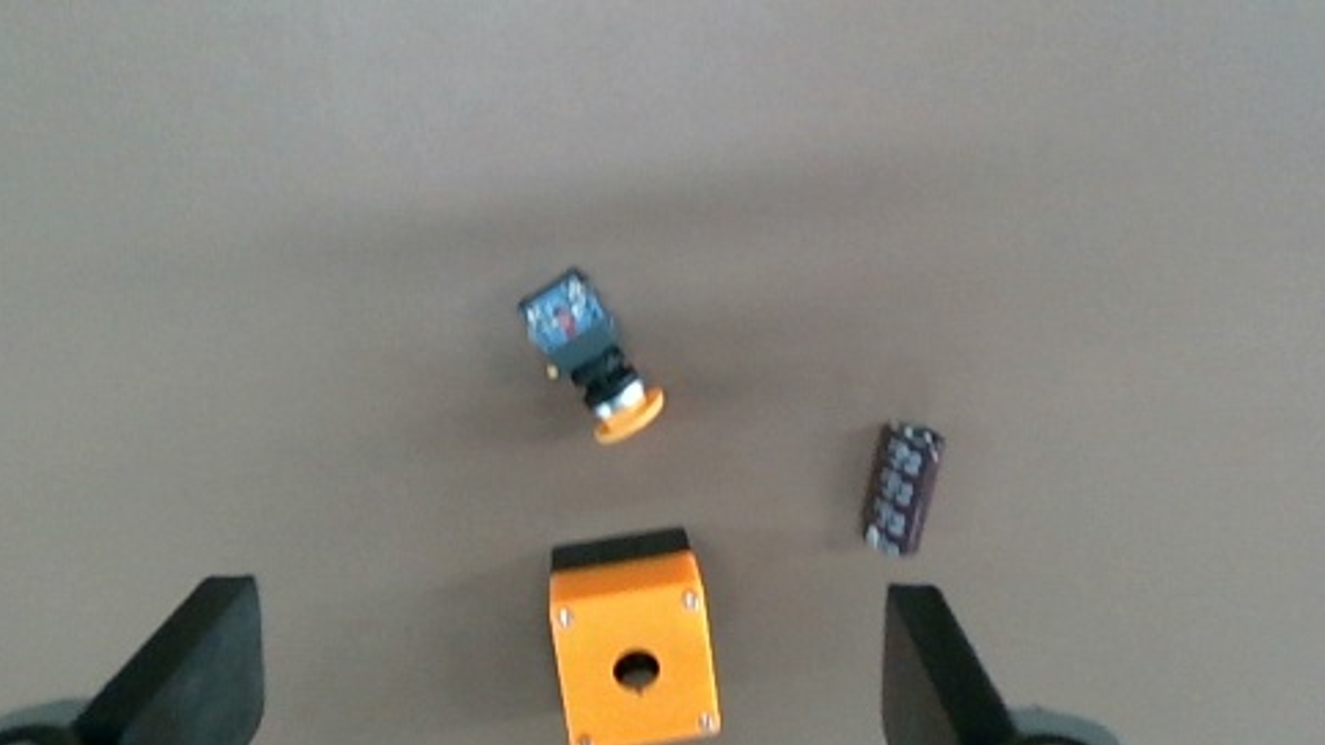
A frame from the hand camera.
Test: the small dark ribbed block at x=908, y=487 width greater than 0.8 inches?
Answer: yes
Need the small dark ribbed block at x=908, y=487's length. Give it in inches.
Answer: Around 2.7 inches long.
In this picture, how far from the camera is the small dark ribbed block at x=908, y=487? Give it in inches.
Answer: Maybe 21.0 inches.
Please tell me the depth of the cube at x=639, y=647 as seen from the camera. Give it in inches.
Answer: Roughly 19.5 inches.
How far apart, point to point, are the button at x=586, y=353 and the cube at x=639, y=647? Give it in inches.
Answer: 5.5 inches or so.
